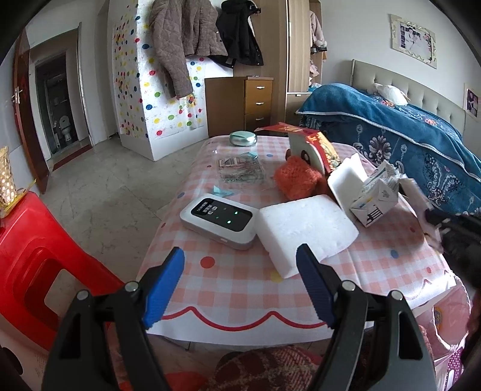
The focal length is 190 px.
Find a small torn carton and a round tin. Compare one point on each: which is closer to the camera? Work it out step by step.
Small torn carton: pixel (376, 198), depth ≈ 18.6 cm
Round tin: pixel (243, 138), depth ≈ 41.3 cm
Comparison: 18.6 < 41.3
Closer to the camera: small torn carton
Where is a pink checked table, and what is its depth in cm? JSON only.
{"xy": [240, 286], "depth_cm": 15.9}
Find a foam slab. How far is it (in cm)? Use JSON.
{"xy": [346, 177], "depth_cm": 24.3}
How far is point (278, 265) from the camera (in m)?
0.156
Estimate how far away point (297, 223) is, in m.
0.170
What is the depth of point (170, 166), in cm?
126.3
